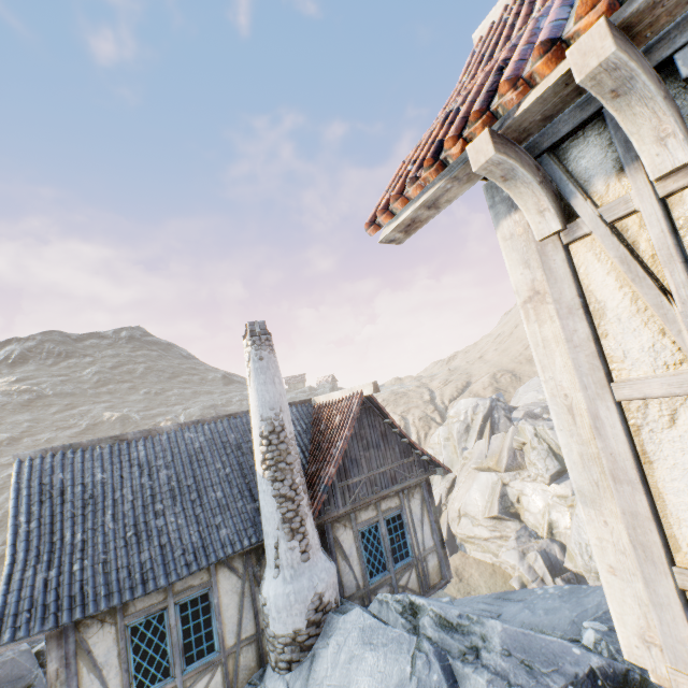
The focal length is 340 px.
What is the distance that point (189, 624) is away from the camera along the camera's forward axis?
7148mm

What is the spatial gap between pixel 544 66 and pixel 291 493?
7938 millimetres

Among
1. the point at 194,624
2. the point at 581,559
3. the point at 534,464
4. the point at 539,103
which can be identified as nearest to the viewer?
the point at 539,103

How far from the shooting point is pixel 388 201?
2602mm

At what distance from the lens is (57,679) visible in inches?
236

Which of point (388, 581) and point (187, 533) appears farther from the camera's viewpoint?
point (388, 581)

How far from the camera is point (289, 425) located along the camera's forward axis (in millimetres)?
8219

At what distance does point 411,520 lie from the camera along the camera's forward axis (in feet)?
32.5

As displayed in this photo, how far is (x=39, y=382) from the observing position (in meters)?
71.9

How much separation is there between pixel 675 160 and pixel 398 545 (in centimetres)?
1024

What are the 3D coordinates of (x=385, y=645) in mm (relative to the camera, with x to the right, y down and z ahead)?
(736, 5359, 6113)

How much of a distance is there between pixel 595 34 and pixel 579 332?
4.33 feet

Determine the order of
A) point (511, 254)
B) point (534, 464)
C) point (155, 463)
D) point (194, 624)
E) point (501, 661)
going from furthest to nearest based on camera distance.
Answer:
1. point (534, 464)
2. point (155, 463)
3. point (194, 624)
4. point (501, 661)
5. point (511, 254)

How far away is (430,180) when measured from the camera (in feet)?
7.29

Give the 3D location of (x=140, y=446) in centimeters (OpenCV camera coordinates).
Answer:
(-533, 269, 900)

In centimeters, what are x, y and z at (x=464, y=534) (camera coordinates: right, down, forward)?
(1015, 1601, 2886)

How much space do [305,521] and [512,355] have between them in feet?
205

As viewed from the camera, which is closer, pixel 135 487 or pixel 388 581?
pixel 135 487

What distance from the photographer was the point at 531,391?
133ft

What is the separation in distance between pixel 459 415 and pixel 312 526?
3420 cm

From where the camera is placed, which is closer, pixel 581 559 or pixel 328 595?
pixel 328 595

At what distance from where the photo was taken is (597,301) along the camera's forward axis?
186 centimetres

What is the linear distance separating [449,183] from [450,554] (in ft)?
107
